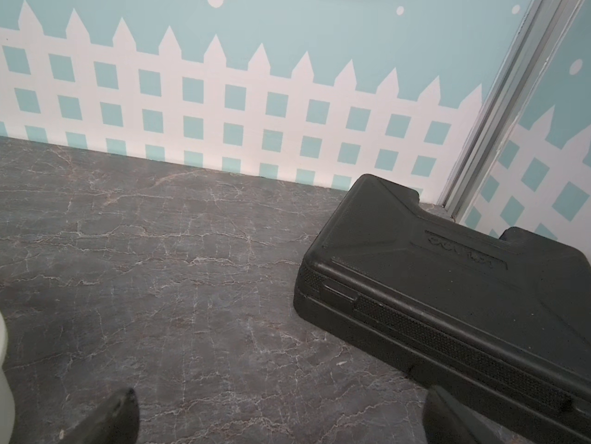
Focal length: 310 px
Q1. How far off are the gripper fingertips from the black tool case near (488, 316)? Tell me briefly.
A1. The distance from the fingertips to the black tool case near (488, 316) is 18.3 centimeters.

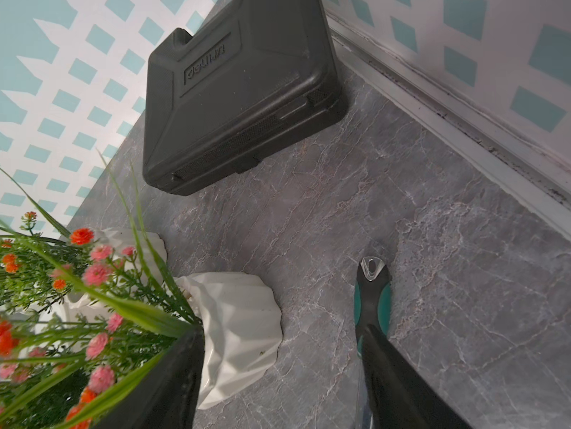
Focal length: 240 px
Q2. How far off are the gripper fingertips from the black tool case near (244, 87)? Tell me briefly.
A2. The distance from the fingertips to the black tool case near (244, 87) is 18.9 centimeters.

